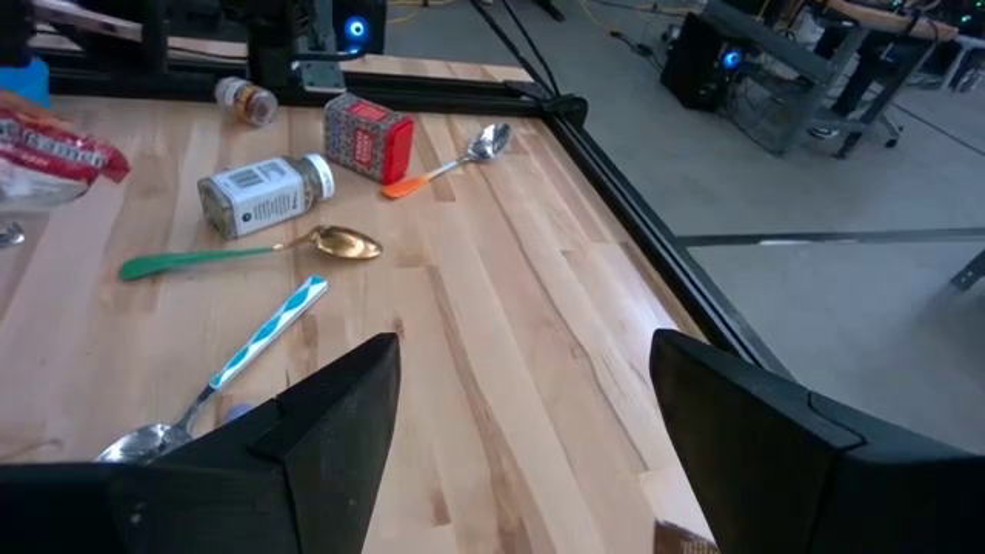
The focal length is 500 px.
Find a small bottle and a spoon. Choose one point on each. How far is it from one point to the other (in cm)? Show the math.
Small bottle: at (248, 100), depth ≈ 54.8 cm
Spoon: at (490, 140), depth ≈ 60.2 cm
Difference in the image plane ≈ 26.8 cm
Depth difference = 60.2 − 54.8 = 5.4 cm
Straight-line distance = √(difference in the image plane² + depth difference²) = √(26.8² + 5.4²) = 27.3 cm
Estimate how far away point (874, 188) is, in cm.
303.2
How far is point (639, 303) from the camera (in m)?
0.48
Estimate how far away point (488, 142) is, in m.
0.60
